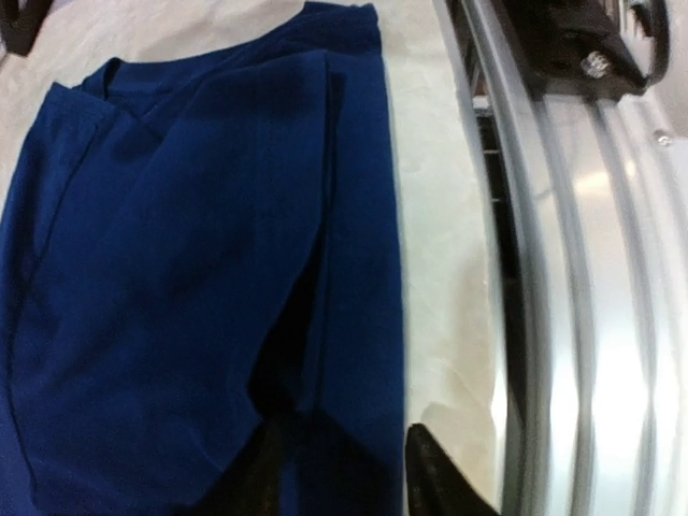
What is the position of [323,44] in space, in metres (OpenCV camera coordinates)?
(-0.008, -0.095, 0.148)

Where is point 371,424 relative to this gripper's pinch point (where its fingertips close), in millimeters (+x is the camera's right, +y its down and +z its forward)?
(9, 0, 11)

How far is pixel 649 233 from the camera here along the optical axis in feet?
0.359

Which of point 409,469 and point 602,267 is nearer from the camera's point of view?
point 409,469

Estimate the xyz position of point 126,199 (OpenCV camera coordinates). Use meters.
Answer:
(-0.095, -0.024, 0.142)

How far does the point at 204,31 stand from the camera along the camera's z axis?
0.608ft

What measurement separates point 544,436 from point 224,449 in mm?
106

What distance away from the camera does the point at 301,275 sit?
119 mm

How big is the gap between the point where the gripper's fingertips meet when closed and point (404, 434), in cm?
2.1

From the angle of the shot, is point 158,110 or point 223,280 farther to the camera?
point 158,110

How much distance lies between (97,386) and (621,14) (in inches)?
12.71

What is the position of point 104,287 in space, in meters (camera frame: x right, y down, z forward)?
(-0.098, 0.014, 0.130)

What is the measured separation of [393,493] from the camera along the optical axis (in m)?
0.096

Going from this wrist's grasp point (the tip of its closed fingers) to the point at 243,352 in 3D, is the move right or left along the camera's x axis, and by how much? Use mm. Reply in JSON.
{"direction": "left", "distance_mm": 33}

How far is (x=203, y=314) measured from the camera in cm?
12.0

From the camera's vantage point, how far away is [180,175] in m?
0.138

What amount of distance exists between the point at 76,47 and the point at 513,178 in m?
0.339

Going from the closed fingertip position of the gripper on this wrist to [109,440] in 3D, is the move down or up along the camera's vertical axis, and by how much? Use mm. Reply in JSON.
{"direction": "down", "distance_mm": 18}

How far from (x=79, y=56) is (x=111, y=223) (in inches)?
7.81

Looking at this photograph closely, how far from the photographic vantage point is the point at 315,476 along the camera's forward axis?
0.327 feet

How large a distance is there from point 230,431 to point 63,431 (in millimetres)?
79

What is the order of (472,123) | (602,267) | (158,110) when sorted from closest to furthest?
1. (602,267)
2. (472,123)
3. (158,110)

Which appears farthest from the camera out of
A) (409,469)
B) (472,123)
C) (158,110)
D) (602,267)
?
(158,110)

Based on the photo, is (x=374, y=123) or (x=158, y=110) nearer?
(x=374, y=123)

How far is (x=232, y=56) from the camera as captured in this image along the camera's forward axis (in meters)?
0.165

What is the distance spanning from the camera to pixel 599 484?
0.287 feet

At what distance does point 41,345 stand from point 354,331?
14.5 centimetres
